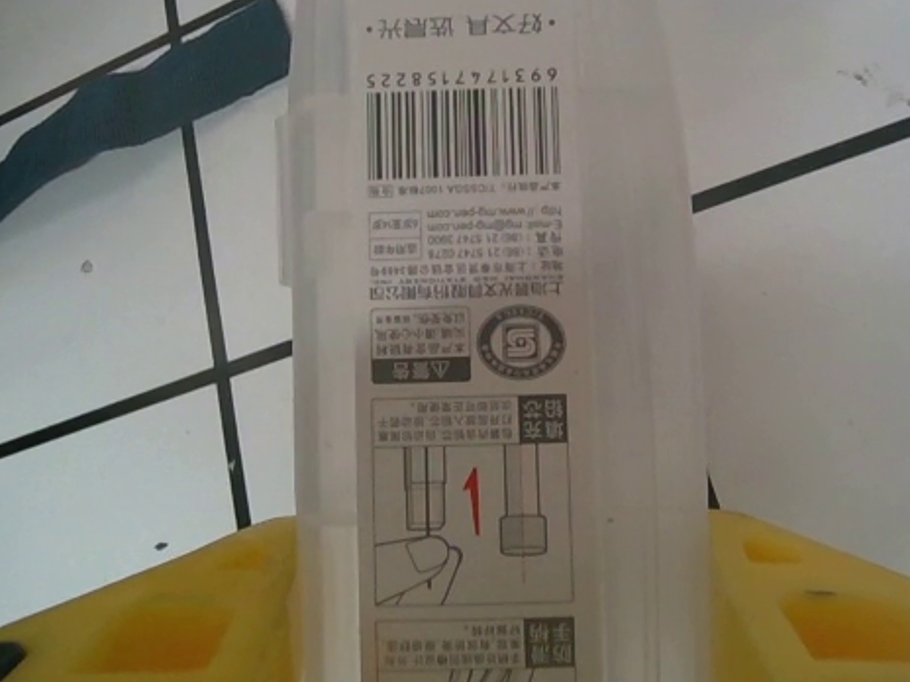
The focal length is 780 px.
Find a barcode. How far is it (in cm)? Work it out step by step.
Location: (424, 132)
Opposite edges: (368, 136), (558, 130)
Apparent size = sqrt((558 - 368)**2 + (136 - 130)**2) = 190 px
Actual size ~ 1.9 cm
Depth = focal length * actual size / apparent size = 780 * 1.9 / 190 = 7.8 cm
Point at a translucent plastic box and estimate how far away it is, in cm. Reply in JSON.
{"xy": [485, 181], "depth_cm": 7.6}
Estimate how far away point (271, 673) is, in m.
0.07
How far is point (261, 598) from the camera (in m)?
0.07
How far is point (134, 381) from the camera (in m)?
0.19
